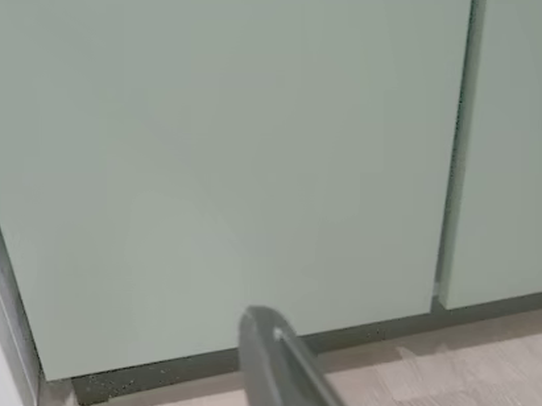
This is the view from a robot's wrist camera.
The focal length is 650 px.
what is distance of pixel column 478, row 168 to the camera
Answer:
67.5 centimetres or so.
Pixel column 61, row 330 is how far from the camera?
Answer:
I'd say 62.5 centimetres.
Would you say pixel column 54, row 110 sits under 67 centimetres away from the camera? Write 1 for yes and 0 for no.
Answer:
1
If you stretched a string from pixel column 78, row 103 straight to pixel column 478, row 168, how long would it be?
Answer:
I'd say 38.0 centimetres.
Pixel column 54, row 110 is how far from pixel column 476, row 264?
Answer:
It's about 46.1 centimetres.
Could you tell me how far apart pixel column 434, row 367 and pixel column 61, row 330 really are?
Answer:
About 43.8 centimetres apart.
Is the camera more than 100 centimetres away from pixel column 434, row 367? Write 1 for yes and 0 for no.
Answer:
0
